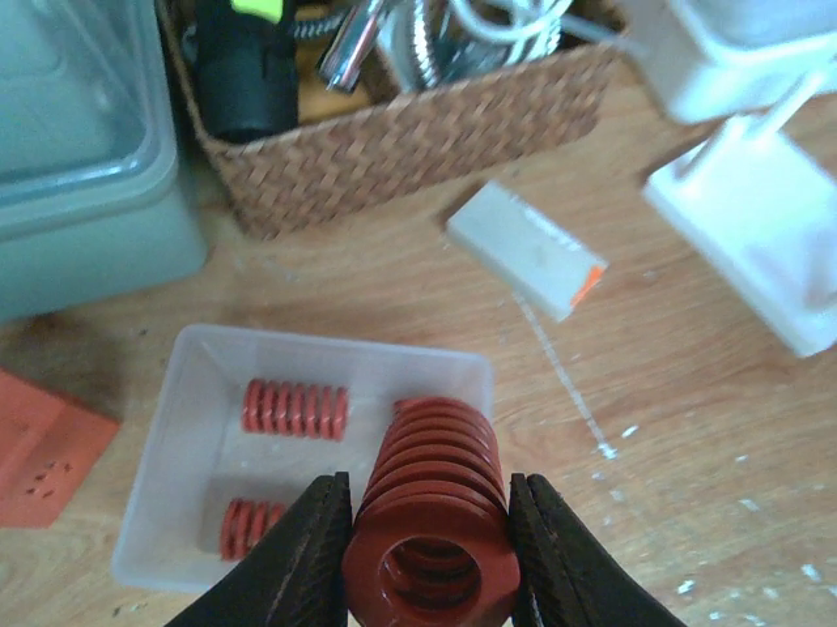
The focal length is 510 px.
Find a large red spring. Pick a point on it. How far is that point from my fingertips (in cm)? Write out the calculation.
Where the fingertips would meet: at (431, 498), depth ≈ 9.5 cm
Large red spring: at (428, 561), depth ≈ 9.1 cm
Forward = object depth − fingertip depth = 9.1 − 9.5 = -0.4 cm
Right of the fingertips ≈ -0.1 cm
Down from the fingertips ≈ 1.0 cm
Total distance = √(forward² + right² + down²) = √((-0.4)² + (-0.1)² + 1.0²) = 1.1 cm
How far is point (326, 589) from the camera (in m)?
0.075
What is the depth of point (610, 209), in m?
0.366
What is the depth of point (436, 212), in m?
0.354
